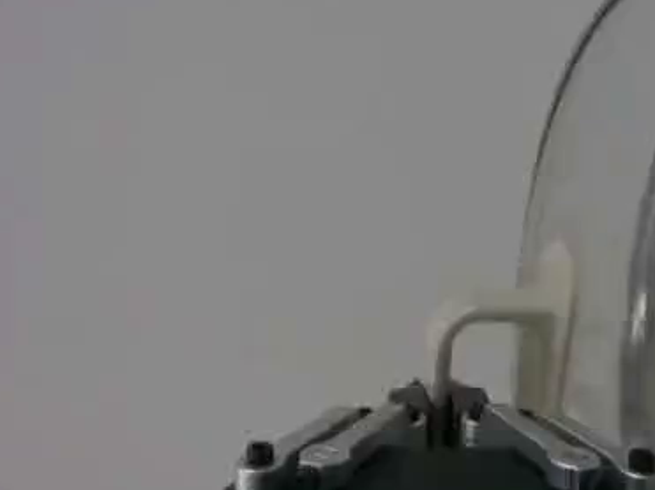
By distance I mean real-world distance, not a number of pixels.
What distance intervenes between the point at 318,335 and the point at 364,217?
0.13m

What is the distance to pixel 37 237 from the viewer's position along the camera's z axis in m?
0.62

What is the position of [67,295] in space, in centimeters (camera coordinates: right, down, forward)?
(-25.8, 5.1, 62.7)

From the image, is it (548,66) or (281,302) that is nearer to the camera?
(548,66)

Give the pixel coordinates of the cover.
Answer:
[604, 187]

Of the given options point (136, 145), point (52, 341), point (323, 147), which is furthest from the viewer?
point (52, 341)

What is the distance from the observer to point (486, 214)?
523 mm

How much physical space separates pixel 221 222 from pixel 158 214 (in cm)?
6.5

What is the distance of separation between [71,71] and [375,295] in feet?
1.18

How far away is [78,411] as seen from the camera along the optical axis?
64.3 centimetres

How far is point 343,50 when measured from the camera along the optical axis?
519mm

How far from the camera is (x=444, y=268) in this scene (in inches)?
21.28

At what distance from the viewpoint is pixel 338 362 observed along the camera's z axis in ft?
1.89

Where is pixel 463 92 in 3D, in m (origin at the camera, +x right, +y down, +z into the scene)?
(0.121, -0.134, 0.502)

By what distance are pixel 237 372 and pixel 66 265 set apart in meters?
0.20

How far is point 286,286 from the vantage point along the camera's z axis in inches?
22.37

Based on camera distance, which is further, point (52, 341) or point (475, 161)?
point (52, 341)

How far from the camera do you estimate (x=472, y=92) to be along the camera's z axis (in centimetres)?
50.0
